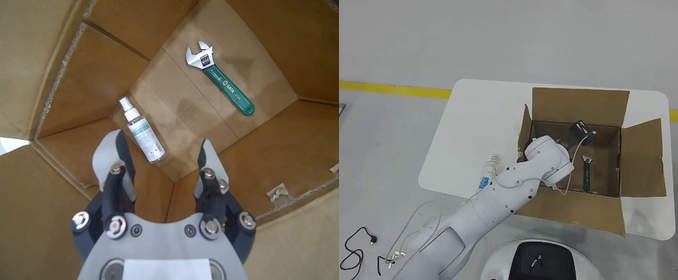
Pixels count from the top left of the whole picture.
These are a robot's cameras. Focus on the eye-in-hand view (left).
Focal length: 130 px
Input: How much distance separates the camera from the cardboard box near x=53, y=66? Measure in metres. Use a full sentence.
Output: Seen from the camera, the cardboard box near x=53, y=66 lies at a depth of 0.104m.
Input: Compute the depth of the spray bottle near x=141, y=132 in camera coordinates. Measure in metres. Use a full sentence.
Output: The spray bottle near x=141, y=132 appears at a camera distance of 0.242m.
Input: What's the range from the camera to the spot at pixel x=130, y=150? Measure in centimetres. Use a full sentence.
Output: Measured from the camera, the spot at pixel x=130, y=150 is 27.1cm away.
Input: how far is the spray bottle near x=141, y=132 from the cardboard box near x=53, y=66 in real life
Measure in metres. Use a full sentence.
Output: The segment joining the cardboard box near x=53, y=66 and the spray bottle near x=141, y=132 has a length of 0.156m.
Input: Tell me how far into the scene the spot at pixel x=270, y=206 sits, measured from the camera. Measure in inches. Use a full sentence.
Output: The spot at pixel x=270, y=206 is at a depth of 4.3in.
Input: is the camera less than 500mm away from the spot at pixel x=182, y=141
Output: yep
